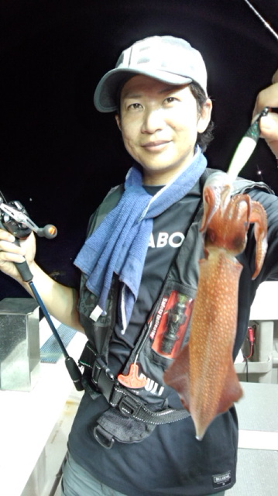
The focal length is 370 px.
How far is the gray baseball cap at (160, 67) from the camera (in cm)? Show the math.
Endpoints: (95, 89), (206, 72)
Real span: about 20.7 cm
Apparent span = sqrt((206 - 95)^2 + (89 - 72)^2) = 112 px
Distance from the camera = focal length * real span / apparent span = 370 * 20.7 / 112 = 68.4 cm
